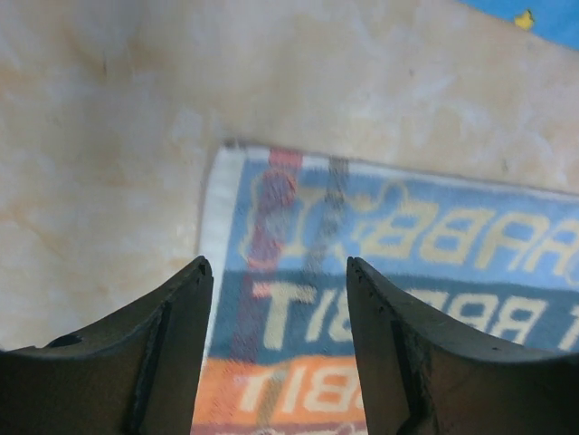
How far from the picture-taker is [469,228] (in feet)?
0.76

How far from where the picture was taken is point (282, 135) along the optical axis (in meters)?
0.18

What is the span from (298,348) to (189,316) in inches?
5.82

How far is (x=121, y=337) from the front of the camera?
0.07 m

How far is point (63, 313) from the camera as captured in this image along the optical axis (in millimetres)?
198

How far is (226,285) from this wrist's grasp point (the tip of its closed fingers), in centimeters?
7.3

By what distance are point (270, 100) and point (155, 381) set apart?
0.434 ft

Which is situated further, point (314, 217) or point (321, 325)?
point (321, 325)

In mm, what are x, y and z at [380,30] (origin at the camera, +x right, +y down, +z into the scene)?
(41, -84, 175)

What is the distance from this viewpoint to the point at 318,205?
205 mm

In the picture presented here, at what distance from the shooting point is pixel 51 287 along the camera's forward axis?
191mm

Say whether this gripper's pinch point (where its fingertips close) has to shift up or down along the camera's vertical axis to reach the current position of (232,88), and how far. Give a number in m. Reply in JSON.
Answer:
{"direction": "up", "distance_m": 0.076}

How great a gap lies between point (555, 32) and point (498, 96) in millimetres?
38

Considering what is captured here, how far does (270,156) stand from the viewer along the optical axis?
0.19 m

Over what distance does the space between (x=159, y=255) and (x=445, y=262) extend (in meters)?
0.17

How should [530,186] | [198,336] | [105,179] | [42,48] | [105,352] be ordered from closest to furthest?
[105,352], [198,336], [42,48], [105,179], [530,186]

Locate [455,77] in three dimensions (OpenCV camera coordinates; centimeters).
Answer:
(8.1, -6.8, 19.2)

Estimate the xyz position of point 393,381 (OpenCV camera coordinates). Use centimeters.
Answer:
(2.4, 3.8, 9.1)

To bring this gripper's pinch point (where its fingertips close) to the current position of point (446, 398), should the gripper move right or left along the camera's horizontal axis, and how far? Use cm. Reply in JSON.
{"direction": "right", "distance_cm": 2.9}

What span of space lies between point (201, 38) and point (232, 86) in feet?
0.07

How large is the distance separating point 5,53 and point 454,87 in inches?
7.79

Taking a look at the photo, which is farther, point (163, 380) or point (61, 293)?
point (61, 293)

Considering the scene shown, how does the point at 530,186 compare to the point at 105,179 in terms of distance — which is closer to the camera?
the point at 105,179

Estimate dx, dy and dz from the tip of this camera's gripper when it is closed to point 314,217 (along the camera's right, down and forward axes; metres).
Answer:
(0.017, -0.019, 0.058)

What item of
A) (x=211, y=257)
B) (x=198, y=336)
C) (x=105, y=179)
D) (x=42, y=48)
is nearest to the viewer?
(x=198, y=336)

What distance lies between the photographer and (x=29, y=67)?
151 millimetres

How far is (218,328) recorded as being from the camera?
0.22 metres
